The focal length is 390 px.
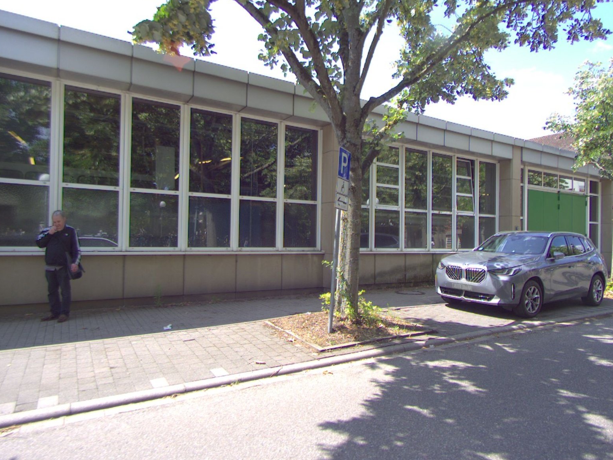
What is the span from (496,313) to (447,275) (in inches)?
45.2

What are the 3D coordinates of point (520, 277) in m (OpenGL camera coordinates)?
(4.05, -0.87, -7.54)

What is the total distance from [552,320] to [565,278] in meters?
1.71

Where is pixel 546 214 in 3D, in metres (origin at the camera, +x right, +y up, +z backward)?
(9.69, 0.61, -16.14)

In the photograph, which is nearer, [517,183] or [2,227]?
[2,227]

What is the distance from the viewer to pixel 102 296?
7279mm

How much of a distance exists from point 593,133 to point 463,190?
3918 millimetres

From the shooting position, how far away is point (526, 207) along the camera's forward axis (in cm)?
1538

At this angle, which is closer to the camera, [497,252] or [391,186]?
[497,252]

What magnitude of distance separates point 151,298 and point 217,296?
1409 mm

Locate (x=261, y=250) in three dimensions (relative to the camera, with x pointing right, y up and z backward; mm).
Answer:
(-1060, -470, -9024)

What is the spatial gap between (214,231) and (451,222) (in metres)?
7.78

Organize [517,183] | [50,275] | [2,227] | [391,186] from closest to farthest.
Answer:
[50,275]
[2,227]
[391,186]
[517,183]

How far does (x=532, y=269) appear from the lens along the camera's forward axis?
25.9ft

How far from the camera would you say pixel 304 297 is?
30.3 feet

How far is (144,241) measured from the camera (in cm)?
905

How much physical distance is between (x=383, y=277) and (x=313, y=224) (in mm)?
2677

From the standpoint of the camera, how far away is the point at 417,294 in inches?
387

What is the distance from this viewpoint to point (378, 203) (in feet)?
36.9

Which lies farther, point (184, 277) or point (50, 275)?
point (184, 277)

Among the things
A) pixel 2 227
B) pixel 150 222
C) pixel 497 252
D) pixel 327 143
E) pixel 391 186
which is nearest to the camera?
pixel 2 227

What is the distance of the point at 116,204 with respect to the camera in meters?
7.56

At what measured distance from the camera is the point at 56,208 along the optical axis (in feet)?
23.0
